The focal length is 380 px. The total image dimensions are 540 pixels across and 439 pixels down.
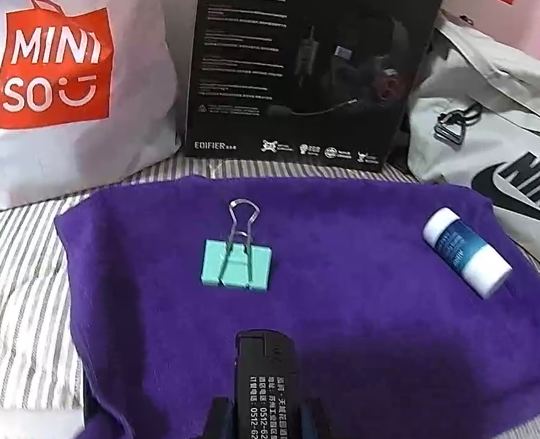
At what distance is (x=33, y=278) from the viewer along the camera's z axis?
226mm

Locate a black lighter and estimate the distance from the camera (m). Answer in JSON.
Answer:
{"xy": [269, 372], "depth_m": 0.116}

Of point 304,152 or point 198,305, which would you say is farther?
point 304,152

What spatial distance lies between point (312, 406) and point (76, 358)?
0.15 meters

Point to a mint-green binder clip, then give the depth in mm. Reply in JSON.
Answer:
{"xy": [238, 260], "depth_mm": 237}

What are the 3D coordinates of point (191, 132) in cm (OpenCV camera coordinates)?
(-7.2, -8.4, 34.8)

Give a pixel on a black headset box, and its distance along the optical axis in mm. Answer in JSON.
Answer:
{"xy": [309, 49], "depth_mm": 311}

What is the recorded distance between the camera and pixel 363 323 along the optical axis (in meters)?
0.23

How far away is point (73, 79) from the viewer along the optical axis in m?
0.21

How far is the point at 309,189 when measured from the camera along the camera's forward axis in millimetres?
292

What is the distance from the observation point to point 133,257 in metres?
0.23

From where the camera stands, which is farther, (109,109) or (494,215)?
(494,215)

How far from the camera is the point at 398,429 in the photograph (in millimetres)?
175

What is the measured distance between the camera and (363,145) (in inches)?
15.08

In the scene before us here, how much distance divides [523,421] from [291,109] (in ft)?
1.03

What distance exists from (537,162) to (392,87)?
15.9cm

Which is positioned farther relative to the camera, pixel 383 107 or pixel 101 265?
pixel 383 107

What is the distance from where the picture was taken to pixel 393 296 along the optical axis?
253 mm

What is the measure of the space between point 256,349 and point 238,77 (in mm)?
262

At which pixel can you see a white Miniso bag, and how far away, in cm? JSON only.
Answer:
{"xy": [48, 61], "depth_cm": 20.2}

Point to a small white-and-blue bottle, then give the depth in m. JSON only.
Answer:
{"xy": [465, 251], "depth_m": 0.271}

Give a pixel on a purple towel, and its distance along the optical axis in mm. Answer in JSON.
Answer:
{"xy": [365, 329], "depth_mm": 227}

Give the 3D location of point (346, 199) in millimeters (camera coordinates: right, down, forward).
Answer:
(61, -17, 302)
